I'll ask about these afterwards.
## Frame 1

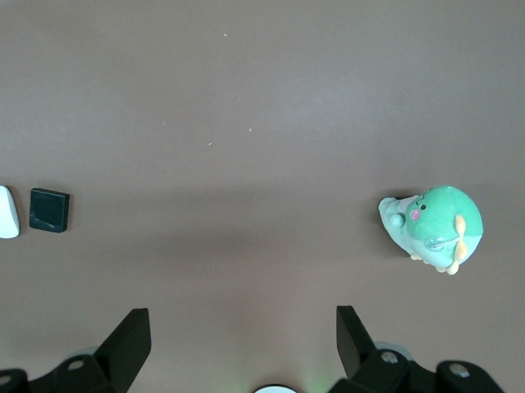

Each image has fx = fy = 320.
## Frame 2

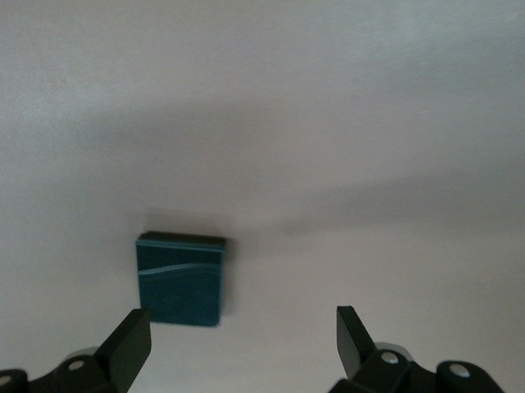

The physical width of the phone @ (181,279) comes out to 7 centimeters.
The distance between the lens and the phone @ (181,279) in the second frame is 26 centimeters.
